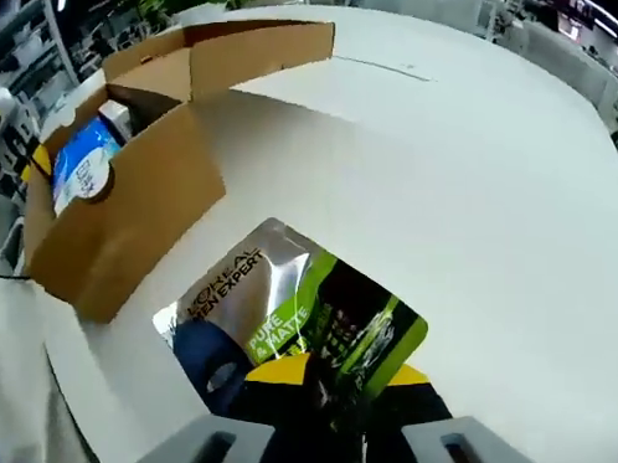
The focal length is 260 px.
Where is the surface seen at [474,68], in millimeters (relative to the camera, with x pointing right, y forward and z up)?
(242, 278, 249)

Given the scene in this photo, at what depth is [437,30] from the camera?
0.381 meters

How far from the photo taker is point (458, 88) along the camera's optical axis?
284mm

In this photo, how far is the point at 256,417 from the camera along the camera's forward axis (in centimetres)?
6.2

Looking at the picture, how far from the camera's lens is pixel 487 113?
240 millimetres

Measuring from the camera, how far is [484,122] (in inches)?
9.35

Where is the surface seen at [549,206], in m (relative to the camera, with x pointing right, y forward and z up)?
(0.209, 0.157, 0.025)

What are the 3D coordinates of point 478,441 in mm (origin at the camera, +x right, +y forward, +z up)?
(40, 38, -51)

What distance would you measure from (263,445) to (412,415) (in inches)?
1.62

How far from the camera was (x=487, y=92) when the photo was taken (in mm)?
250

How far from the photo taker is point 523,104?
8.17 inches

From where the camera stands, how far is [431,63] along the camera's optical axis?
0.344 metres

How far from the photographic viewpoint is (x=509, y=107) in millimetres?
220
